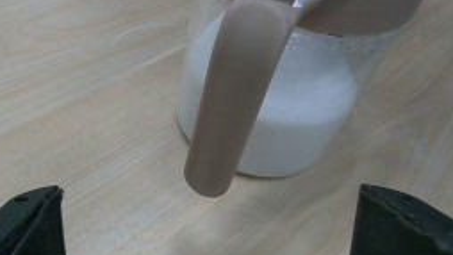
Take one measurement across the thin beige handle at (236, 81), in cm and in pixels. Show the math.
True size: about 6.6 cm
Opposite edges: (187, 183), (276, 0)
Apparent size = sqrt((276 - 187)^2 + (183 - 0)^2) = 203 px
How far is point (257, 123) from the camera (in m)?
0.155
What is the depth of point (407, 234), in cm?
7.5
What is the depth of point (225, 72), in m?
0.107
